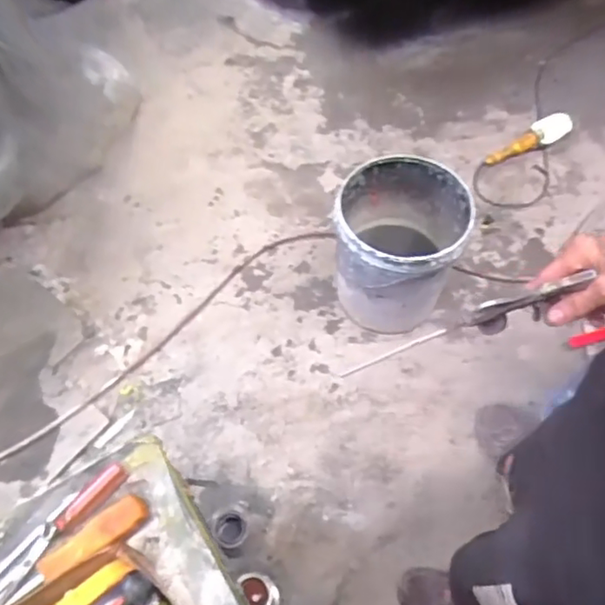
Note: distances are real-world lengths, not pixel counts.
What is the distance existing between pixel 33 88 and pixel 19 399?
741mm

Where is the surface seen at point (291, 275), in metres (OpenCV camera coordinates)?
(-0.029, -0.073, 1.592)

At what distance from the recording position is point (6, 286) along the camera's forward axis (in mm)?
1515

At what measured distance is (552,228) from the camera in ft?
5.274

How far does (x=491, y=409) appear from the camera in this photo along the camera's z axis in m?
1.355

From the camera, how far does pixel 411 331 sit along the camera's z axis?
57.85 inches

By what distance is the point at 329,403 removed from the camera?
141.8 centimetres

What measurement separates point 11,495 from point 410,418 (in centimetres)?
91.3

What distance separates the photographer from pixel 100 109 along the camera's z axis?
168.8 cm

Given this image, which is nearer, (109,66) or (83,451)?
(83,451)

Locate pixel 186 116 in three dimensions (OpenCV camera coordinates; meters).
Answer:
(-0.350, -0.560, 1.794)

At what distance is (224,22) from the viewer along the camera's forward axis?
6.584ft

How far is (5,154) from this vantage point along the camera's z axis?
1330 mm

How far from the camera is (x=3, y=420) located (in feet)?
4.605

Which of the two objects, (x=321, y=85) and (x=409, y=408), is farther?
(x=321, y=85)

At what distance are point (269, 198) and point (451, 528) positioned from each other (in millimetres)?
968

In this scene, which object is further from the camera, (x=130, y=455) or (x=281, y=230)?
(x=281, y=230)

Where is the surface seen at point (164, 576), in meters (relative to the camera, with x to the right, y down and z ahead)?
(-0.132, 0.263, 0.570)

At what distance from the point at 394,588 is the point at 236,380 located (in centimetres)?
57.5

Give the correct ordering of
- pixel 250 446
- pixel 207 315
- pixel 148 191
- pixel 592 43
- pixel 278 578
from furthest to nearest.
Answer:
pixel 592 43, pixel 148 191, pixel 207 315, pixel 250 446, pixel 278 578

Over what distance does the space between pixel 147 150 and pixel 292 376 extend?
803 millimetres

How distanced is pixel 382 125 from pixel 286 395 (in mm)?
897

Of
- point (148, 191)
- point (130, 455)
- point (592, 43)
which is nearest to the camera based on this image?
point (130, 455)
